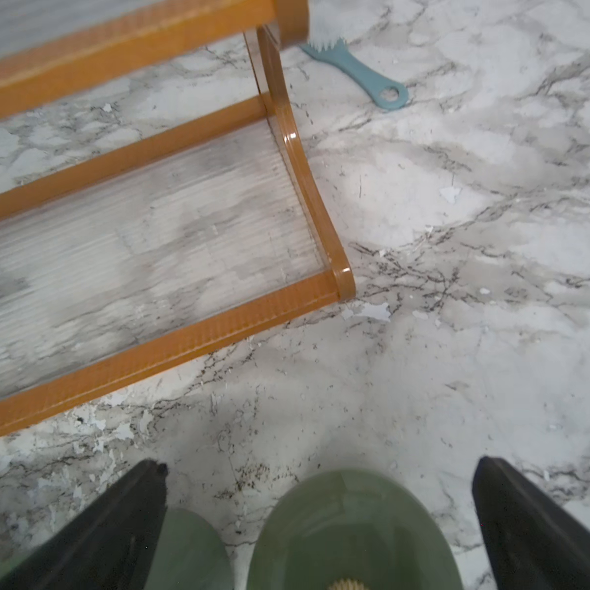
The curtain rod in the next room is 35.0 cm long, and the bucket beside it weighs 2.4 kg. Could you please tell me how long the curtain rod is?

The curtain rod is 35.0 cm long.

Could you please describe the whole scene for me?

A rack with orange-brown edges and clear ribbed panels stands on a worn, marble-patterned surface, with a small blue-teal tool with bristles or teeth behind it. Two dark gripper fingers reach in from the bottom corners, and rounded green objects sit along the bottom edge.

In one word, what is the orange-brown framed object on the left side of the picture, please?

Rack

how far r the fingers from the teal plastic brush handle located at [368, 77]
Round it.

12 inches

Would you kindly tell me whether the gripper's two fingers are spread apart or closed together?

The two fingers are spread apart.

